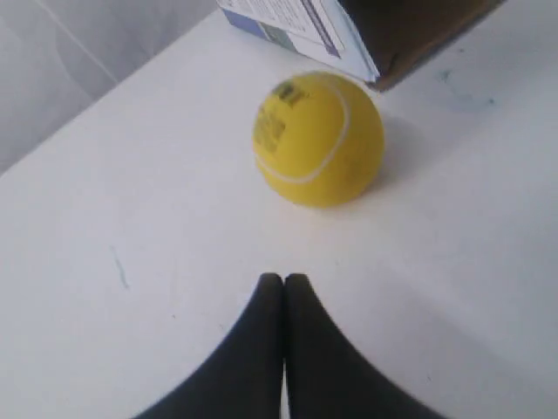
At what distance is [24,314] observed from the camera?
0.264 metres

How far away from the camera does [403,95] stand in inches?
9.36

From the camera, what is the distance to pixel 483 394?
131mm

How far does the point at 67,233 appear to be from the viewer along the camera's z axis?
307 mm

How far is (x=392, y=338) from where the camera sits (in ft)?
0.505

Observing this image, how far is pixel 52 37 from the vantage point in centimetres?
47.8

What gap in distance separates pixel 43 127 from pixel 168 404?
53.0cm

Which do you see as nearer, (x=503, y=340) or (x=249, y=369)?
(x=249, y=369)

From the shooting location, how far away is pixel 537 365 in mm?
128

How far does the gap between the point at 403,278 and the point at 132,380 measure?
12.8 centimetres

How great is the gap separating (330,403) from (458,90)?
0.196 metres

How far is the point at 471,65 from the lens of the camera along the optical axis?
0.746ft

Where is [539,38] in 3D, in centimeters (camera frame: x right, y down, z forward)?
(13.1, -7.6, 21.7)

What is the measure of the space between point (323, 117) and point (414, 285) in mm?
74

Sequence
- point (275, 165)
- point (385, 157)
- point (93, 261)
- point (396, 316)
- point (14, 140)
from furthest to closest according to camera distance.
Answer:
point (14, 140) > point (93, 261) > point (385, 157) > point (275, 165) > point (396, 316)

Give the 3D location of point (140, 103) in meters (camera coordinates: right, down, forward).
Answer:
(-0.130, -0.082, 0.410)

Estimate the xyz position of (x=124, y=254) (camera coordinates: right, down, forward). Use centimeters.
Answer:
(-9.2, 3.9, 26.0)

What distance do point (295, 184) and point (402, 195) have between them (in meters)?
0.050

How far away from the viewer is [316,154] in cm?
17.4

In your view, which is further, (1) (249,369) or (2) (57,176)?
(2) (57,176)

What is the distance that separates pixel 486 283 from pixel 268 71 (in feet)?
0.759

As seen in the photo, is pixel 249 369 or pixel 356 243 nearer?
pixel 249 369

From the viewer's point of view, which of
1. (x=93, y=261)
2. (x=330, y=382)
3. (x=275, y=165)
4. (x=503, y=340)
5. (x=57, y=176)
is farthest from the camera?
(x=57, y=176)
